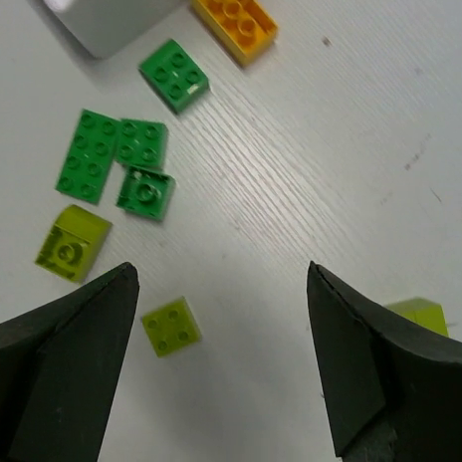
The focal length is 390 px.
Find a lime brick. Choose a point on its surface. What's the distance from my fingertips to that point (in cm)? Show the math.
Where the fingertips would meet: at (221, 272), depth: about 14.9 cm
Lime brick: at (170, 327), depth: about 27.3 cm
Forward = object depth - fingertip depth = 27.3 - 14.9 = 12.4 cm
Right of the fingertips: about -4.1 cm
Down from the fingertips: about 5.2 cm
Total distance = sqrt(forward^2 + right^2 + down^2) = sqrt(12.4^2 + (-4.1)^2 + 5.2^2) = 14.1 cm
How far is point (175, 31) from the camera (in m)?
0.29
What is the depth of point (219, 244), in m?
0.29
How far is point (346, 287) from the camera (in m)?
0.12
